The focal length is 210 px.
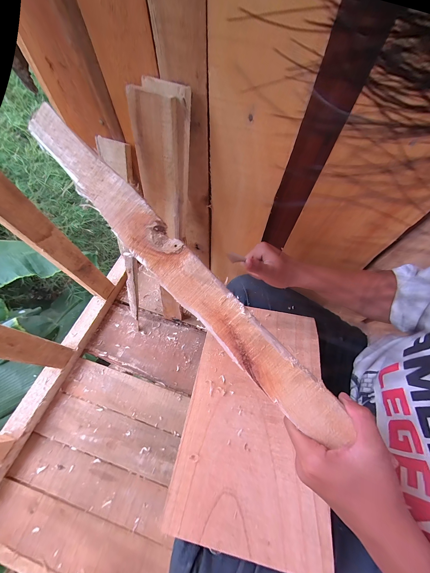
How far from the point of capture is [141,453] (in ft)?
1.587

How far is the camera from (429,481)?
22.0 cm

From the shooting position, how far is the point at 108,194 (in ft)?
0.734

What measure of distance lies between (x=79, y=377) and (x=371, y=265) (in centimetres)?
75.1

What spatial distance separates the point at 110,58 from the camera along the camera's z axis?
0.838ft

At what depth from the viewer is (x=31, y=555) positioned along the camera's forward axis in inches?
15.86

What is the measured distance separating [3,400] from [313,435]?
1309 millimetres

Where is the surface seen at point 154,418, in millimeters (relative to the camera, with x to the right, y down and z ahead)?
(-152, 331, 518)

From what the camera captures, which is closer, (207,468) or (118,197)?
(118,197)

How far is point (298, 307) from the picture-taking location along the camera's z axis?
44.6 centimetres

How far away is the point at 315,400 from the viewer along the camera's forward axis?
21.5 centimetres

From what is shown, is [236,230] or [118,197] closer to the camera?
[118,197]

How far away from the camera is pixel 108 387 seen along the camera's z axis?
1.783 feet

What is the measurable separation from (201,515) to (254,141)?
49.8cm

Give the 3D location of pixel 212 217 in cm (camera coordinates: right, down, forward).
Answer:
(-0.6, -14.8, 44.6)

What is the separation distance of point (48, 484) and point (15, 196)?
1.945 feet

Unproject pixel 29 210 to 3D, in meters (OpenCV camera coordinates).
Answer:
(-0.329, -0.134, 0.366)

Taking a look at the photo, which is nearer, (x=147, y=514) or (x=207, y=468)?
(x=207, y=468)

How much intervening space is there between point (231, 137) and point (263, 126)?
0.046 m

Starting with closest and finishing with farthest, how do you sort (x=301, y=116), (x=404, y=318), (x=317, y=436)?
(x=317, y=436)
(x=301, y=116)
(x=404, y=318)

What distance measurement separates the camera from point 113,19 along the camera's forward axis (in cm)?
22.6

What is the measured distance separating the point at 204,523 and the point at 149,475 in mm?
281

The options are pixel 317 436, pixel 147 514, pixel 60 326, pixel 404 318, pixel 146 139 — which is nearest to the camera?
pixel 317 436
